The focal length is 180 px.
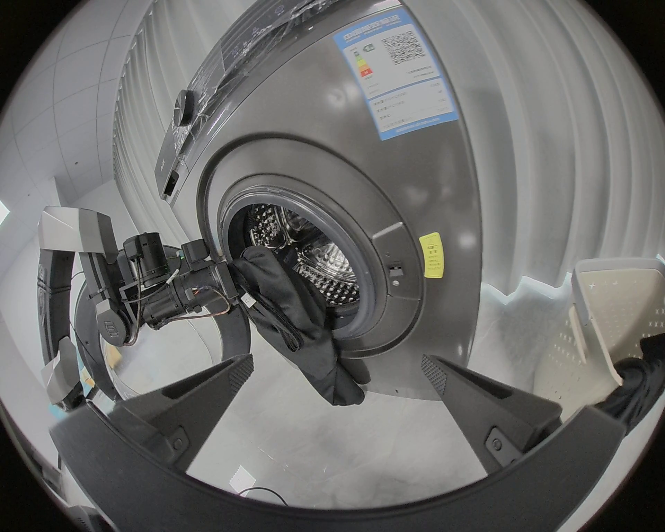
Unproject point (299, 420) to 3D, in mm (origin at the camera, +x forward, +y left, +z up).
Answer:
(487, 116, -526)

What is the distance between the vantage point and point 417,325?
0.789ft

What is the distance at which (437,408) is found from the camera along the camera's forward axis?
0.371 meters

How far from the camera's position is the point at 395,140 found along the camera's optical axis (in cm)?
12.7

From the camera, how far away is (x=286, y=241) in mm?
686

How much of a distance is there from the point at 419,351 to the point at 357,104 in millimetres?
347

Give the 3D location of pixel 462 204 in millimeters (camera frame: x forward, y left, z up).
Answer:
(133, -115, 54)

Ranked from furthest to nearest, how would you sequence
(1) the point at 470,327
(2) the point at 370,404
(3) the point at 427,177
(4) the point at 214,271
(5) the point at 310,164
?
(2) the point at 370,404 > (4) the point at 214,271 > (1) the point at 470,327 > (5) the point at 310,164 > (3) the point at 427,177

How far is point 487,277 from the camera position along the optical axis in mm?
580

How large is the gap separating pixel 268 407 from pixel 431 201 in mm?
811

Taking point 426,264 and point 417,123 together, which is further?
point 426,264

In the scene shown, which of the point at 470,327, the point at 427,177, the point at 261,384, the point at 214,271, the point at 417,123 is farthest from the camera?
the point at 261,384

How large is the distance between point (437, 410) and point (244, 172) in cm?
68.5

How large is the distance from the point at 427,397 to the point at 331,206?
0.534 m

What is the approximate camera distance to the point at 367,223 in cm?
19.4

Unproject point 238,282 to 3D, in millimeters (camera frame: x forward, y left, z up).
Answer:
(248, 140, -24)

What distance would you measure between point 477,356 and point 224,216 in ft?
2.498

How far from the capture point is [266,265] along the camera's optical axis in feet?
0.845

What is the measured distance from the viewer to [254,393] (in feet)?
2.091

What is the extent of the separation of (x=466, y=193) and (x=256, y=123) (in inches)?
8.88

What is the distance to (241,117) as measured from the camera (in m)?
0.158

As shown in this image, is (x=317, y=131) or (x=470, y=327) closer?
(x=317, y=131)
